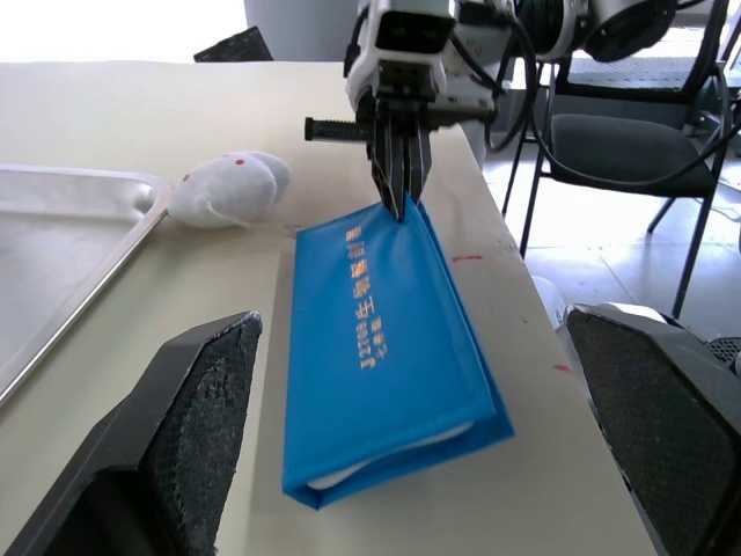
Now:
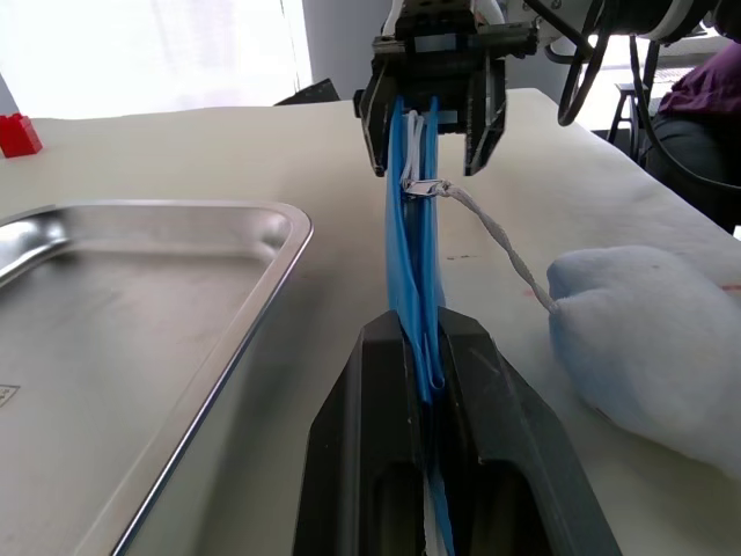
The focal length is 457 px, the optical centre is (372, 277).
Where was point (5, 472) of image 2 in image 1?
out of view
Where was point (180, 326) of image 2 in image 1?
[59, 275]
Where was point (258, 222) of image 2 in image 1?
[132, 191]
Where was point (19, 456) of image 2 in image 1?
out of view
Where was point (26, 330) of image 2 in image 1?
out of view
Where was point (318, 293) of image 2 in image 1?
[172, 252]
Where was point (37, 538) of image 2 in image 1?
out of view
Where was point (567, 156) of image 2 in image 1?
hidden
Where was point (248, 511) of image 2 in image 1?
[86, 398]
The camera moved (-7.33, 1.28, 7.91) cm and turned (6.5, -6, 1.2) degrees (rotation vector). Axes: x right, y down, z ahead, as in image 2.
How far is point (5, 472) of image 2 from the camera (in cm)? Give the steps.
Match in image 1: out of view, so can't triangulate
Depth by eye ≈ 16.1 cm
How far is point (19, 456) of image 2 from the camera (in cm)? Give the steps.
Match in image 1: out of view, so can't triangulate
Depth by eye ≈ 16.6 cm
